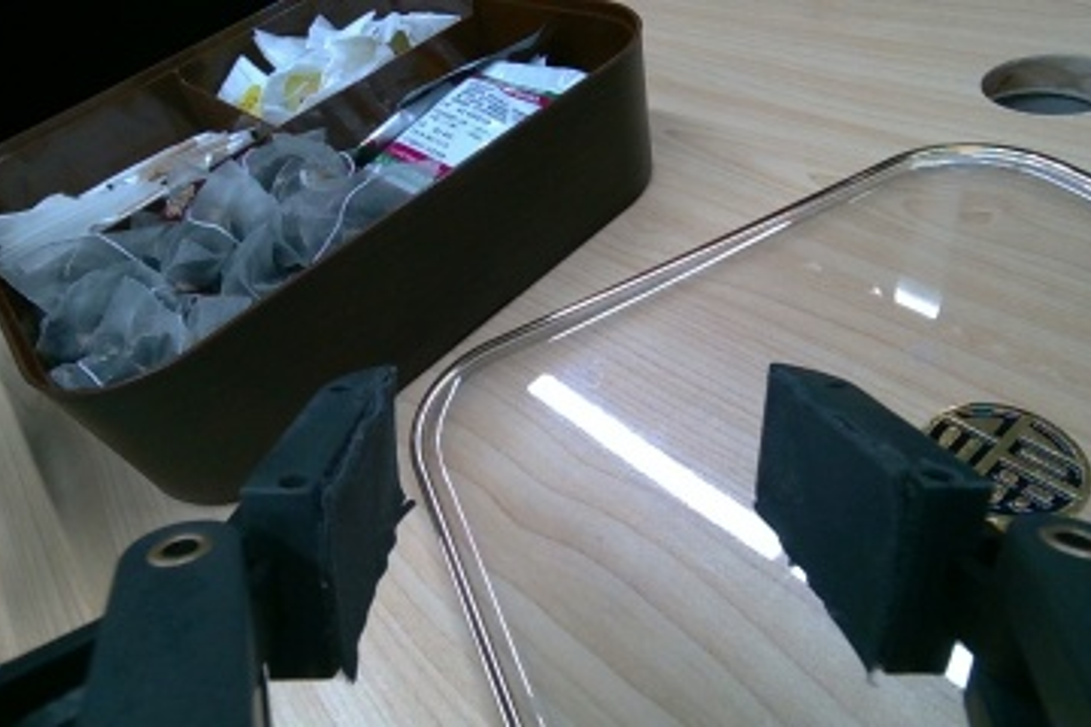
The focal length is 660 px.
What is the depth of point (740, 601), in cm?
16.5
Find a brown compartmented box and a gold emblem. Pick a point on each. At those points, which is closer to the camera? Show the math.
Brown compartmented box: pixel (383, 307), depth: about 21.5 cm
Gold emblem: pixel (998, 437), depth: about 14.8 cm
Compare the depths: 14.8 < 21.5
Answer: gold emblem
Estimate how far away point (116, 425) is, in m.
0.190
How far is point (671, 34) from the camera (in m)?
0.386
